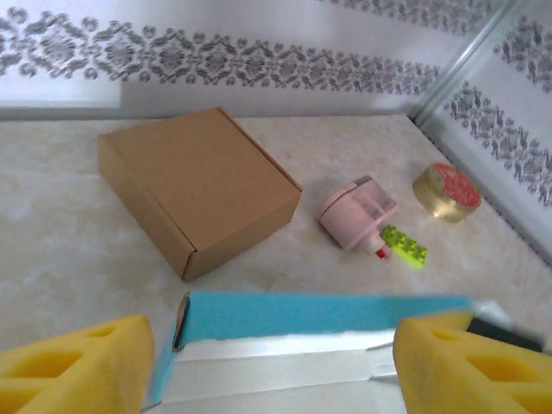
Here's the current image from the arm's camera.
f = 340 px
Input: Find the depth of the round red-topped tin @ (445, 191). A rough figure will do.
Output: 518 mm
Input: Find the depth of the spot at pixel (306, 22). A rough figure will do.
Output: 466 mm
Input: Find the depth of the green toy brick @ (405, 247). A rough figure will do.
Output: 447 mm
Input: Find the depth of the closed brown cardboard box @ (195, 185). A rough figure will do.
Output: 325 mm
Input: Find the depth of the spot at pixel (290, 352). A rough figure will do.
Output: 306 mm
